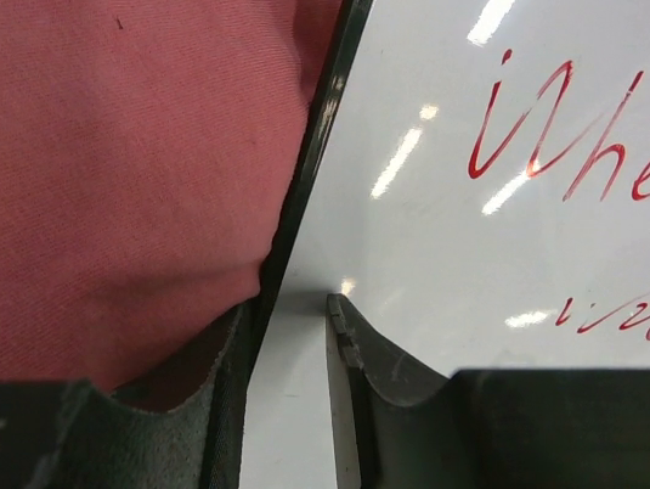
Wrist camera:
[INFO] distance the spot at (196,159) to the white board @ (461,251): 10 centimetres
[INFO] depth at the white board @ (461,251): 17 centimetres
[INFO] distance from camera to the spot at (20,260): 10 centimetres
